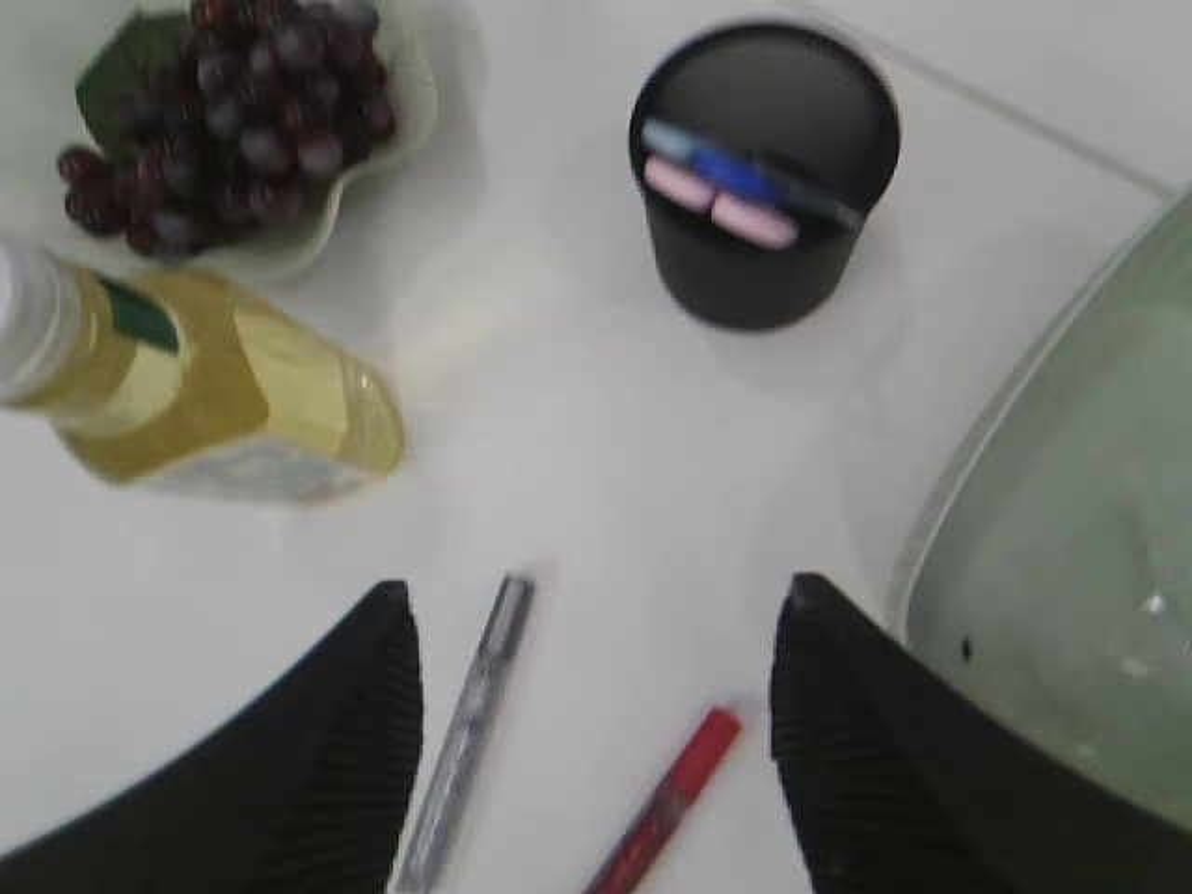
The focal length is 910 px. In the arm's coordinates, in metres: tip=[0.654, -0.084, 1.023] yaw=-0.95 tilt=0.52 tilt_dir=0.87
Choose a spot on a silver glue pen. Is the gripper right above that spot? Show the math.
Silver glue pen: pixel (433, 839)
Going straight down, the gripper lands at: (667, 522)
Gap right in the image: about -0.087 m
Gap up in the image: about -0.115 m
Image right, in the arm's axes = (cos(yaw), sin(yaw)) = (cos(-0.95), sin(-0.95)) = (0.582, -0.813)
Image up, in the arm's axes = (-sin(yaw), cos(yaw)) = (0.813, 0.582)
Move = gap right * image right + gap up * image up = -0.087 * (0.582, -0.813) + (-0.115) * (0.813, 0.582) = (-0.144, 0.004) m
Goal = tip + move = (0.654, -0.084) + (-0.144, 0.004) = (0.510, -0.080) m
Length of the move = sqrt((-0.144)^2 + 0.004^2) = 0.144 m
Lined up (within 0.02 m)? 0.144 >= 0.02, so no
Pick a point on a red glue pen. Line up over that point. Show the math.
Red glue pen: pixel (690, 773)
Going straight down, the gripper lands at: (667, 522)
Gap right in the image: about 0.008 m
Gap up in the image: about -0.089 m
Image right, in the arm's axes = (cos(yaw), sin(yaw)) = (cos(-0.95), sin(-0.95)) = (0.582, -0.813)
Image up, in the arm's axes = (-sin(yaw), cos(yaw)) = (0.813, 0.582)
Move = gap right * image right + gap up * image up = 0.008 * (0.582, -0.813) + (-0.089) * (0.813, 0.582) = (-0.068, -0.058) m
Goal = tip + move = (0.654, -0.084) + (-0.068, -0.058) = (0.586, -0.142) m
Length of the move = sqrt((-0.068)^2 + (-0.058)^2) = 0.089 m
Lined up before the move (within 0.02 m)? 0.089 >= 0.02, so no
